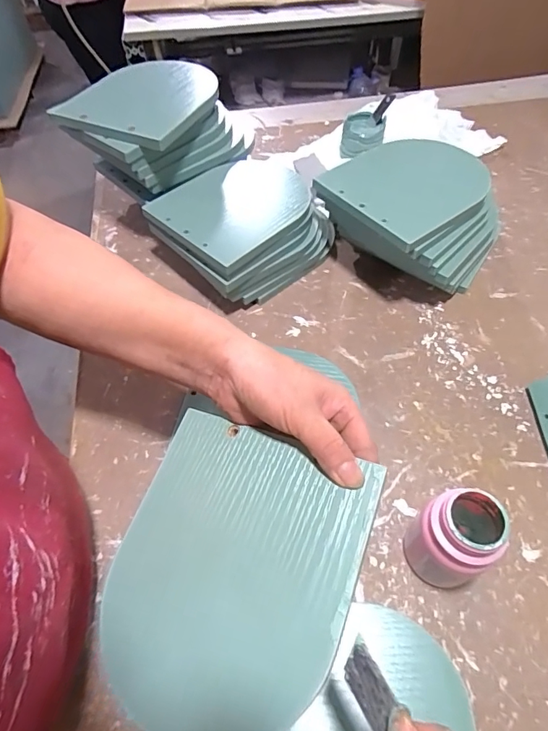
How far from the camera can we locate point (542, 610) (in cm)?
34.5

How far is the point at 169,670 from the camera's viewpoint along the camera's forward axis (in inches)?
9.45

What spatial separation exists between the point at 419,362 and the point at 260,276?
20.2 centimetres

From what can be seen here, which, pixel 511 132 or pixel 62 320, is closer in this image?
pixel 62 320

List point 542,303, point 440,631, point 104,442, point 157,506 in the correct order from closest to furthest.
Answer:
point 157,506, point 440,631, point 104,442, point 542,303

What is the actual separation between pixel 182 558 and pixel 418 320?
37.9 centimetres

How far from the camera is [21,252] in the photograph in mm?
303

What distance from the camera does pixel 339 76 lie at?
1688 millimetres

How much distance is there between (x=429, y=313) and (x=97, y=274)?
14.82 inches

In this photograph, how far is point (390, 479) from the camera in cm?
40.8

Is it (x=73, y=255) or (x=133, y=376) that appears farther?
(x=133, y=376)

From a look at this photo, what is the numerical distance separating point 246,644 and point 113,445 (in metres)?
0.249

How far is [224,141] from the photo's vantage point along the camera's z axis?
56.2 centimetres

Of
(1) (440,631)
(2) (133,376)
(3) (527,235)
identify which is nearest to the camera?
(1) (440,631)

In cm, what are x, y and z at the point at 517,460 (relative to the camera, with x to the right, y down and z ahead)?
(22.9, 8.9, 41.7)

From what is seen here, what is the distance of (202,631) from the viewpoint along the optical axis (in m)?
0.247

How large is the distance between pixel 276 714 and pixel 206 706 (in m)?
0.037

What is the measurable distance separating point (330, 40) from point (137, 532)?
81.85 inches

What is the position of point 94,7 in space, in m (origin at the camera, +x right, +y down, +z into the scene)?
(-0.682, -1.361, 1.679)

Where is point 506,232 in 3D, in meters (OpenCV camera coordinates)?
(0.319, -0.183, 0.606)

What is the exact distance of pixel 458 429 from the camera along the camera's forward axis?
434 millimetres

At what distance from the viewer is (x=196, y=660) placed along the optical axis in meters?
0.240

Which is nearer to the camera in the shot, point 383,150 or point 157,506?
point 157,506
